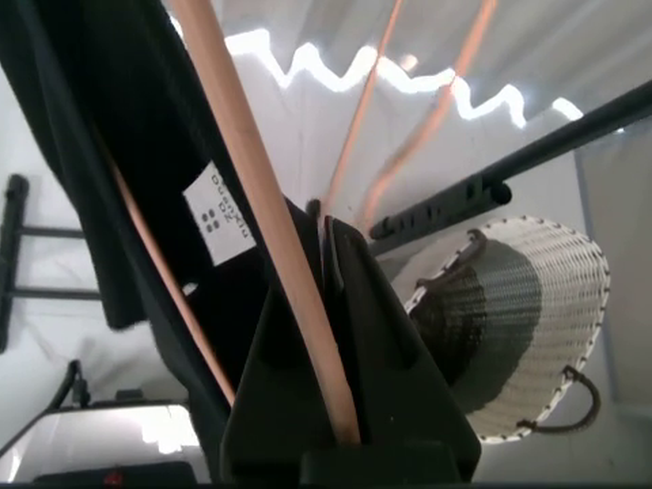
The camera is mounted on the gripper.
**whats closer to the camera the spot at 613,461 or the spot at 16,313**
the spot at 16,313

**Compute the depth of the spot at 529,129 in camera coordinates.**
approximately 144 cm

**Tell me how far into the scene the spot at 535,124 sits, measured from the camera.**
approximately 145 cm

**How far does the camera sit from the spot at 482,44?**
approximately 121 cm

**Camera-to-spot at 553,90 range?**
approximately 137 cm

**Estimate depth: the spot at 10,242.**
approximately 91 cm

